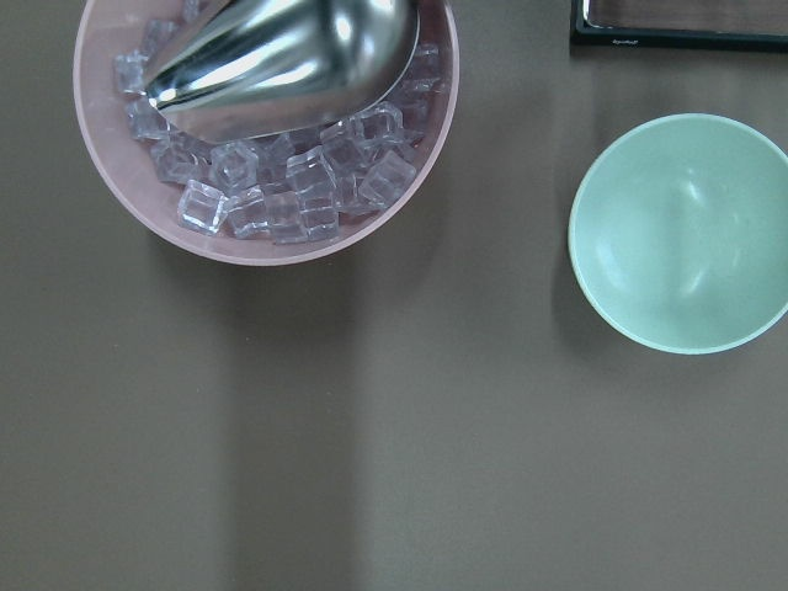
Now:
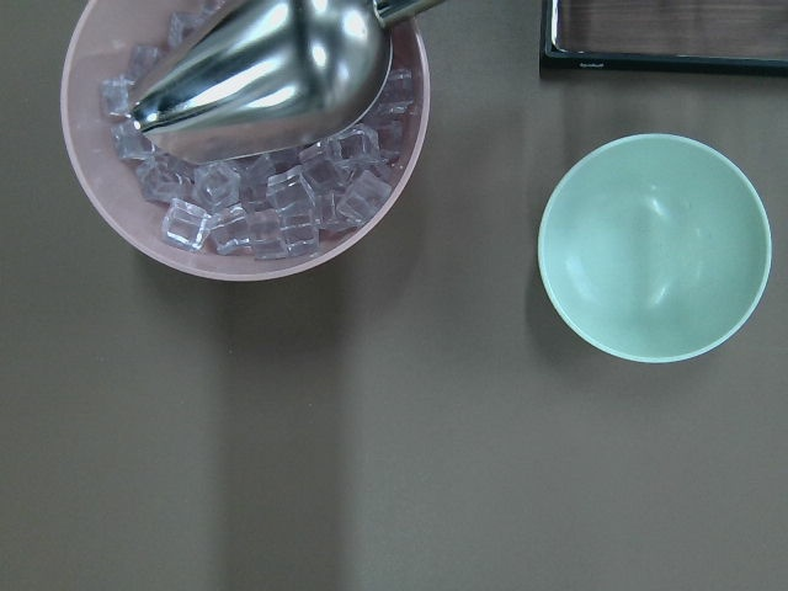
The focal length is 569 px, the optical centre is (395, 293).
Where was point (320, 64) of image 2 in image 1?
[344, 37]
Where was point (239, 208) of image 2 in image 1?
[257, 190]
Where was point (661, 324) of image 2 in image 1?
[695, 314]
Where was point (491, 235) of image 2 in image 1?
[517, 220]
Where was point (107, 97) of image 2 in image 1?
[121, 74]
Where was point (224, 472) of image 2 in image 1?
[241, 461]
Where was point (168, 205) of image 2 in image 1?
[183, 186]
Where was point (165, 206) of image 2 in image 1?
[181, 187]
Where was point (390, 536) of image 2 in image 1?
[410, 528]
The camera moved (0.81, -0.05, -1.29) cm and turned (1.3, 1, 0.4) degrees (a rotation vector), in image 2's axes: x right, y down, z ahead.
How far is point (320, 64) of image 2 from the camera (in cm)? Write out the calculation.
Same point in image 1: (344, 37)
Lens distortion: small
Corrected for the turn = (344, 37) rotated by (-1.3, -1, -0.4) degrees = (333, 52)
Shift in x = 333 - 320 = 13 px
Pixels from centre = 333 - 395 = -62 px
Depth = (focal length * move right - pixels from centre * move ahead) / shift = (569 * 0.81 - (-62) * (-1.29)) / 13 = (460.89 - 79.98) / 13 = 380.91 / 13 = 29.3 cm
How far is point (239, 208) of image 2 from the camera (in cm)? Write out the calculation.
Same point in image 1: (257, 190)
Lens distortion: small
Corrected for the turn = (257, 190) rotated by (-1.3, -1, -0.4) degrees = (246, 204)
Shift in x = 246 - 239 = 7 px, too small to triangulate
Estimated depth: about 34.8 cm
